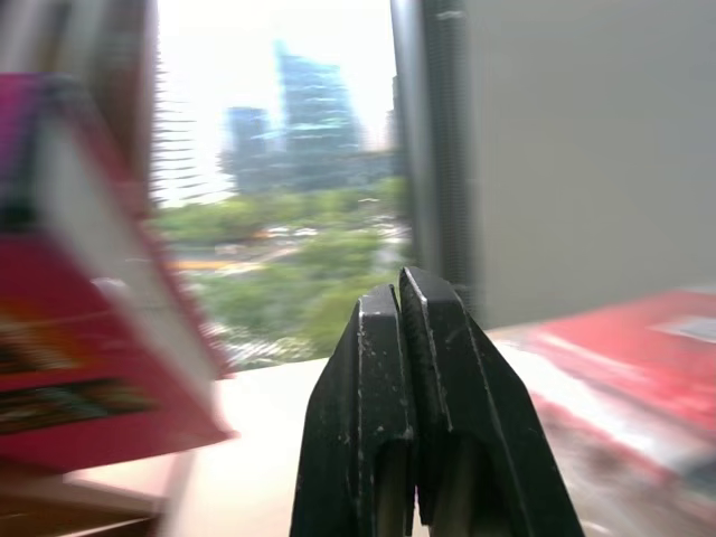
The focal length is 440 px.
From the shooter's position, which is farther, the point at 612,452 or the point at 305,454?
the point at 612,452

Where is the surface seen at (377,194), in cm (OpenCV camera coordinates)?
(3.9, -15.4, 89.3)

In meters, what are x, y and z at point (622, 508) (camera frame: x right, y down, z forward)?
(0.133, 0.120, 0.219)

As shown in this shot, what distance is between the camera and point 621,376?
267 mm

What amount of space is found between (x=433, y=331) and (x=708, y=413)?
229mm

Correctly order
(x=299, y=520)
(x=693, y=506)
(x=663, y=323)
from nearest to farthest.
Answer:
1. (x=299, y=520)
2. (x=693, y=506)
3. (x=663, y=323)

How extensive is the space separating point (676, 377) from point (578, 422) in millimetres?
61

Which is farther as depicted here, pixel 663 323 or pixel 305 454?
pixel 663 323

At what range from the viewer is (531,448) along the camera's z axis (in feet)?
0.191

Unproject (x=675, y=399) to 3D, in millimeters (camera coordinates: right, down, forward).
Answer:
(171, 70, 234)

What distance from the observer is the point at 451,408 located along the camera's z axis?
0.196ft

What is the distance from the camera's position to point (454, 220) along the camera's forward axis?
71.7 centimetres

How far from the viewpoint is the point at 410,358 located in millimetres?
72

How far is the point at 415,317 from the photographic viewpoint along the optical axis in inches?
3.00

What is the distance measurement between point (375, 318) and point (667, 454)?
0.216m

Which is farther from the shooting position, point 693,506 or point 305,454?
point 693,506

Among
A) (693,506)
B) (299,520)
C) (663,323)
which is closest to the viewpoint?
(299,520)

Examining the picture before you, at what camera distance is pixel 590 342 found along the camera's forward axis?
32.3 centimetres

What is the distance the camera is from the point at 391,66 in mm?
841

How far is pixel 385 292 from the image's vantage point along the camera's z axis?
85mm

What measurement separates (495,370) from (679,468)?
8.16 inches

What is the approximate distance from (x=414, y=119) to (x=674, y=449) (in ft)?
2.215

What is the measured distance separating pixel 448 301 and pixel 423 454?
2.6 cm
